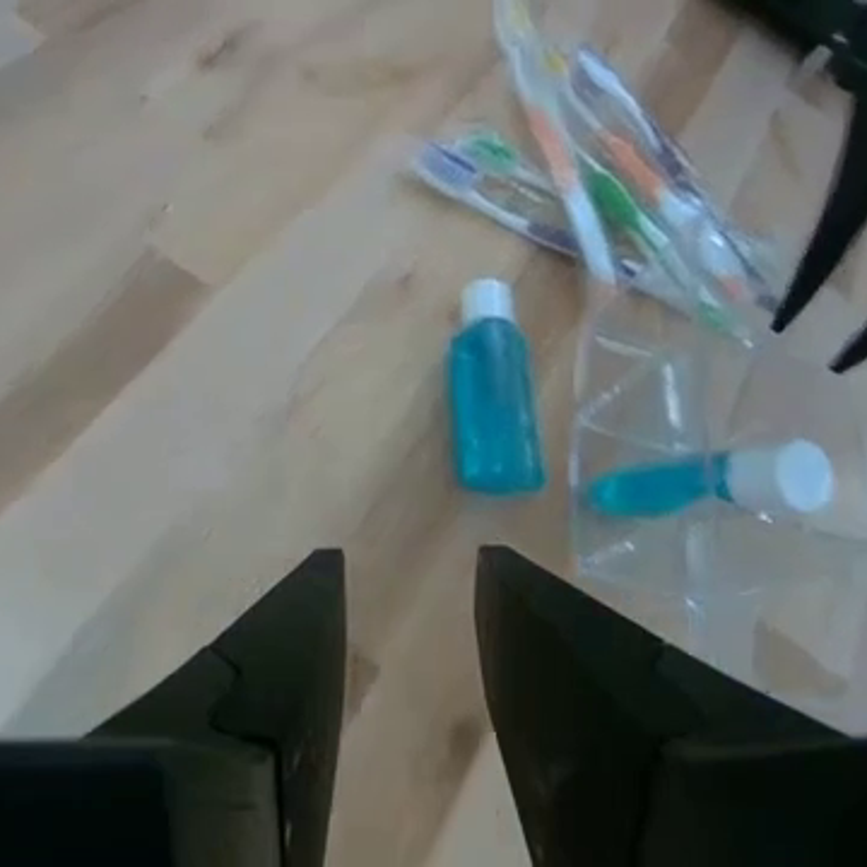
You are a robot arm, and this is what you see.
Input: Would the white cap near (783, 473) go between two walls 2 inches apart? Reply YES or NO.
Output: YES.
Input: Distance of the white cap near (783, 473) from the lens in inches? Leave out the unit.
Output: 9.2
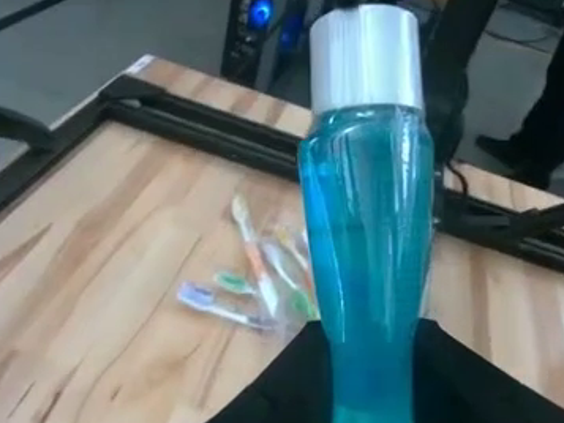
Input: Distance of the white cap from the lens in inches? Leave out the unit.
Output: 3.6
